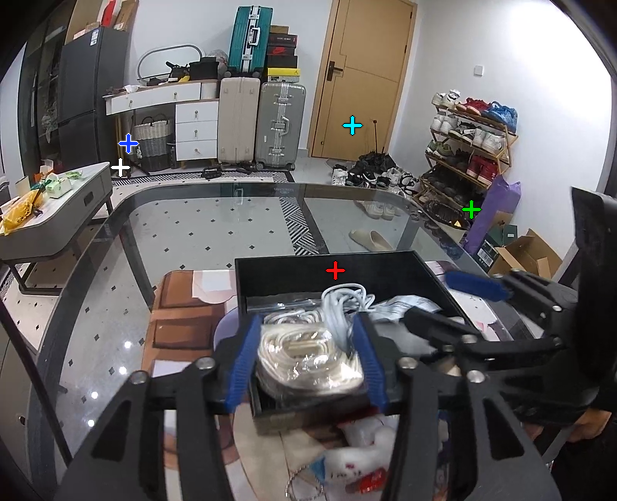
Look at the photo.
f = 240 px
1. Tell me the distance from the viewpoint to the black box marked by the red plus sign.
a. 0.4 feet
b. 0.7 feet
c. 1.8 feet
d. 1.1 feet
b
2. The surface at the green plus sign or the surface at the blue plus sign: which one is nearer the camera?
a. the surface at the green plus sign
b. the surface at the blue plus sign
a
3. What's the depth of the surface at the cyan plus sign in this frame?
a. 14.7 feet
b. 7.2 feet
b
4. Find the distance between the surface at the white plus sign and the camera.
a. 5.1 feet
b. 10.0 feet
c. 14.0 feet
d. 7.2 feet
a
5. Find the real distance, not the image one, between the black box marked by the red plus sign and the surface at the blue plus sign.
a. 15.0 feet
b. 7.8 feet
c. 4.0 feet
b
